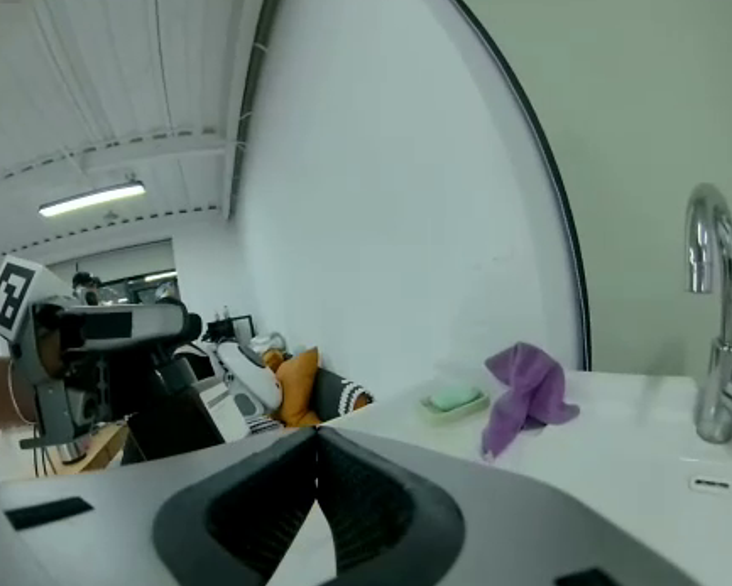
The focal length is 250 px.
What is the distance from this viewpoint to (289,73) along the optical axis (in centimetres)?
100.9

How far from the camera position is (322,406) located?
110.2 cm

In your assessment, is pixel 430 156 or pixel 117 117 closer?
pixel 430 156

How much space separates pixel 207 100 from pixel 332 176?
183.8 cm

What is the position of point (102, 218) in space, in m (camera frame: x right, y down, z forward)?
(-3.677, -1.139, 2.455)

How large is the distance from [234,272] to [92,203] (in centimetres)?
215.9

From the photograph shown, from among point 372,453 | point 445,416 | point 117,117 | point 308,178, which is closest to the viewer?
point 372,453

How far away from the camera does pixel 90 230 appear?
2549 millimetres

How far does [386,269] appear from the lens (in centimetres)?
72.6

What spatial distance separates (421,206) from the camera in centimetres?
57.2

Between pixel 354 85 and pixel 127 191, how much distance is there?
101.18 inches

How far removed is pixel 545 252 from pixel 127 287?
4.70 meters

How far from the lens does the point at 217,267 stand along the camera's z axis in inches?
137.35

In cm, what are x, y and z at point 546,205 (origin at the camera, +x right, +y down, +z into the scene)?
(34.3, -16.5, 43.6)

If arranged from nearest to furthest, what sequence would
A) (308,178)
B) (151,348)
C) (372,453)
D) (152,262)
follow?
1. (372,453)
2. (151,348)
3. (308,178)
4. (152,262)

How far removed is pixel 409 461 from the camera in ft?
0.25

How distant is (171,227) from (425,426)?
4.36m

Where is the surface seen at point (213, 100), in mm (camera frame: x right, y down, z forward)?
(-1215, -1666, 1654)

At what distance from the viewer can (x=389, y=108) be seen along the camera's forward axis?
1.889 feet

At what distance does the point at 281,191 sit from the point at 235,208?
242.1cm

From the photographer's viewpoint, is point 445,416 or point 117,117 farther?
point 117,117

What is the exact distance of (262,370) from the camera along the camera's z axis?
44.85 inches

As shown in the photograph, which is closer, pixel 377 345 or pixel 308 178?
pixel 377 345
